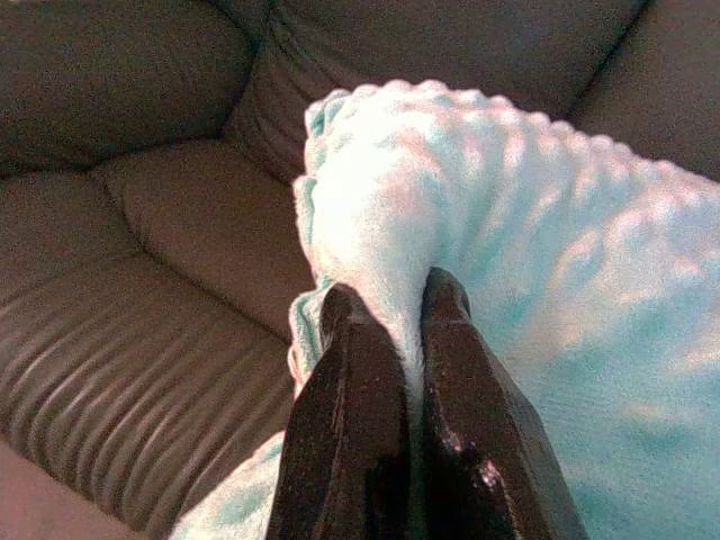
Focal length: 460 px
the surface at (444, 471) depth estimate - 6.0 cm
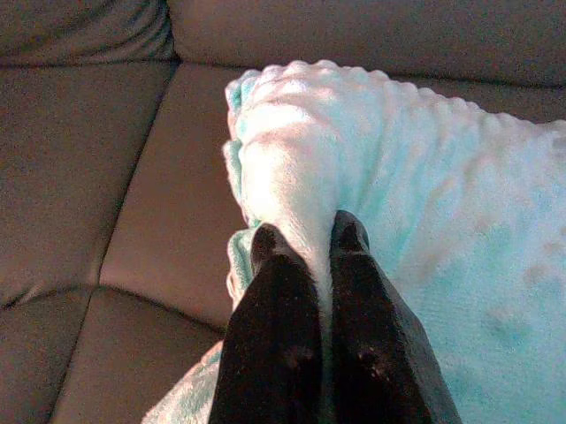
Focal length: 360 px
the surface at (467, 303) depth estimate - 10.6 cm
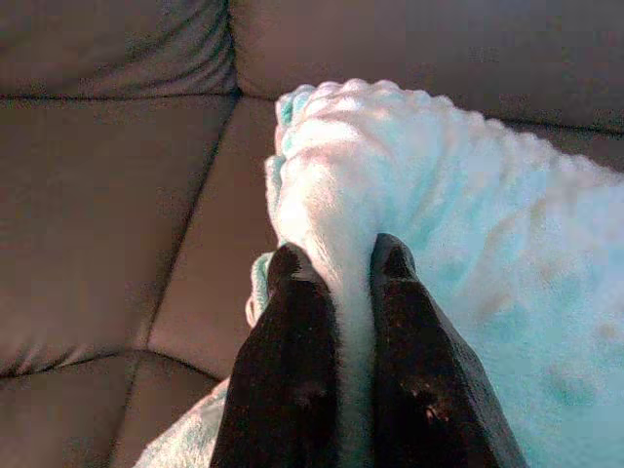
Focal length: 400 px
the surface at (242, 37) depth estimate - 39.6 cm
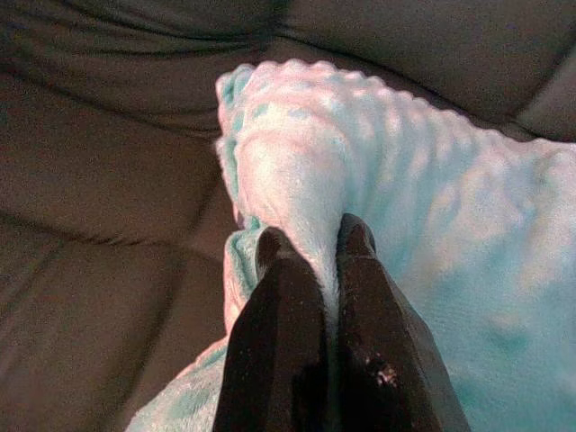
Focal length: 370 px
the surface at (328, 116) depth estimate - 12.2 cm
